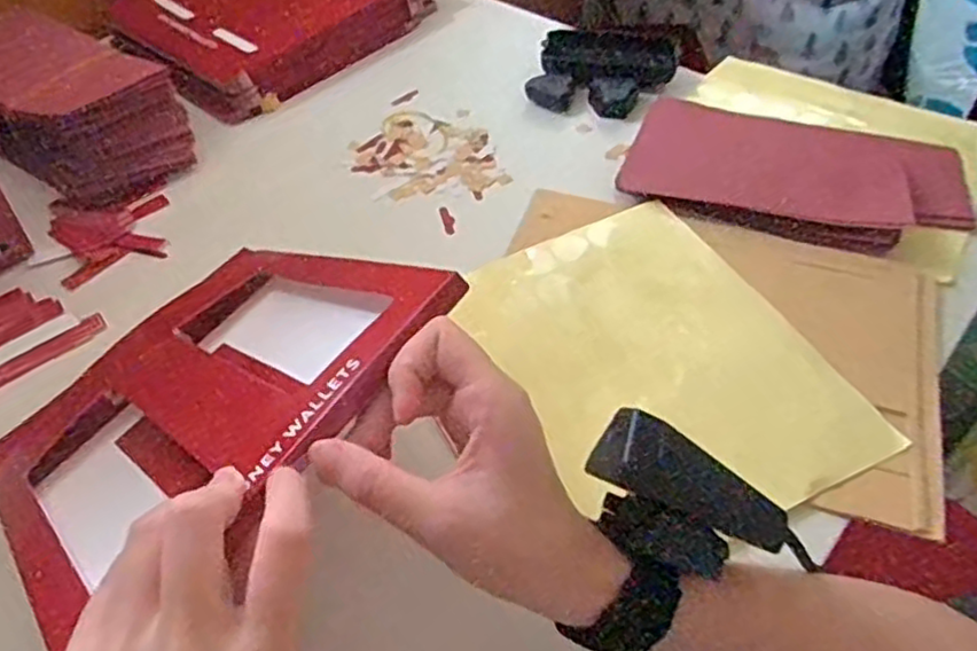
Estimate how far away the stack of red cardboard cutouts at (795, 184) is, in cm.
54.7
